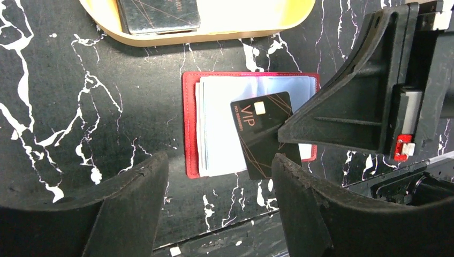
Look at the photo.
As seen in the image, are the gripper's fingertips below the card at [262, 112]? yes
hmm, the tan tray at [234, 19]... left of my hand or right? right
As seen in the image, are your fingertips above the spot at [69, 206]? yes
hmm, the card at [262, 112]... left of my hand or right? right
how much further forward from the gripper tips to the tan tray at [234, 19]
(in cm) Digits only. 14.2
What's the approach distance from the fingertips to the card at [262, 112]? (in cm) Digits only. 6.6
